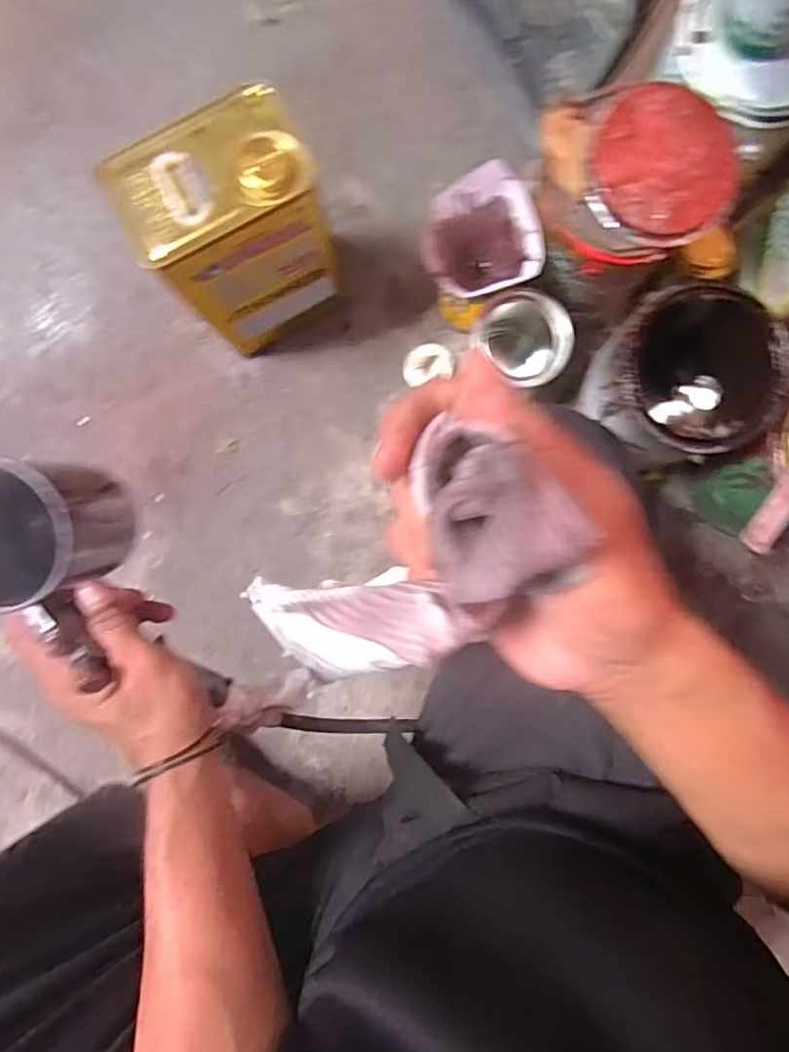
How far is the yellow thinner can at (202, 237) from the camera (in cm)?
61.2
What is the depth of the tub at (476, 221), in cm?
60.6
